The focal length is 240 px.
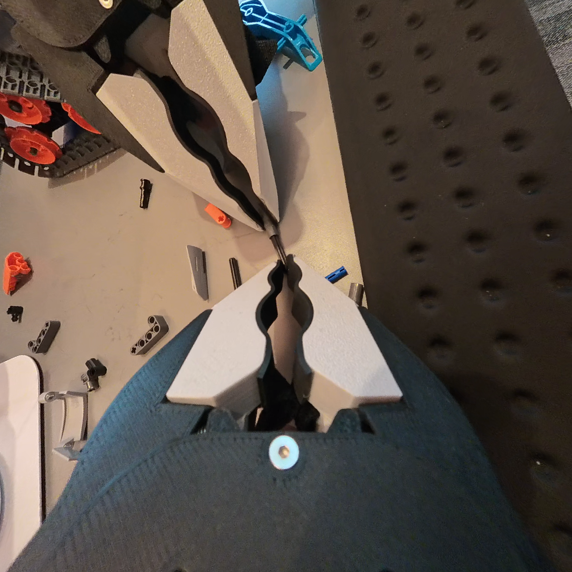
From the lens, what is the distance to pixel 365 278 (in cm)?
12.7

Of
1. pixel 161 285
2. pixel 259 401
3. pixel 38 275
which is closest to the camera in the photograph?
pixel 259 401

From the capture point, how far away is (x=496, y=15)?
4.65 inches

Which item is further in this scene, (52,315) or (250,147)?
(52,315)

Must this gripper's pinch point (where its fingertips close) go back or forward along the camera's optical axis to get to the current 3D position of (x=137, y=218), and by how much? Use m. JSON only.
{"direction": "forward", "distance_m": 0.055}

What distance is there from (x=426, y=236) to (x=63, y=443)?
0.28 m

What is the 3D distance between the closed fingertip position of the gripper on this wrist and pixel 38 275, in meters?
0.26

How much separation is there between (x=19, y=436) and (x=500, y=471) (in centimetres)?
33.1

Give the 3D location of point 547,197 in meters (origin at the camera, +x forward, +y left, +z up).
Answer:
(0.099, -0.108, 0.036)

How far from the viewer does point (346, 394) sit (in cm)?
6.4

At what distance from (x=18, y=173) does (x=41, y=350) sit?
0.23 meters

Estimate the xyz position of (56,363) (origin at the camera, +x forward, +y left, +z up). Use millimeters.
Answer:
(209, 200, -67)

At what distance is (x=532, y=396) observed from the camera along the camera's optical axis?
90 millimetres

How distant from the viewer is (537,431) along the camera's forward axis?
0.09 m

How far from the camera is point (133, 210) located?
0.688ft

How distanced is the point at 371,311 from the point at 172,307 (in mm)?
140

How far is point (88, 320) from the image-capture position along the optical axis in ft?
0.67

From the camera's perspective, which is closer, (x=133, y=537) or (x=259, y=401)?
(x=133, y=537)

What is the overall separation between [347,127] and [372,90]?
0.070ft

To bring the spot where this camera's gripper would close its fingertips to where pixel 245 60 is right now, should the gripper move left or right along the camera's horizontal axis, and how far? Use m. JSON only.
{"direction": "left", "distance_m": 0.018}

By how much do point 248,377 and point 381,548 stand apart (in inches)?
1.68

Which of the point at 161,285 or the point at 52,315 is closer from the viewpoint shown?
the point at 161,285

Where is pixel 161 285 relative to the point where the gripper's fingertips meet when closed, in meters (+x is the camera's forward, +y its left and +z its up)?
(0.034, 0.097, -0.015)

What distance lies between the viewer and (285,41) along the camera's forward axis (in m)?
0.17

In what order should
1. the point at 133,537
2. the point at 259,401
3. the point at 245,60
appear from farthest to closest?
1. the point at 245,60
2. the point at 259,401
3. the point at 133,537

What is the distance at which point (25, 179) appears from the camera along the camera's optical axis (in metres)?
0.28

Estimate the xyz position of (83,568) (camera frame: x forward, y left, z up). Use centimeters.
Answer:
(3.6, 3.1, -4.3)
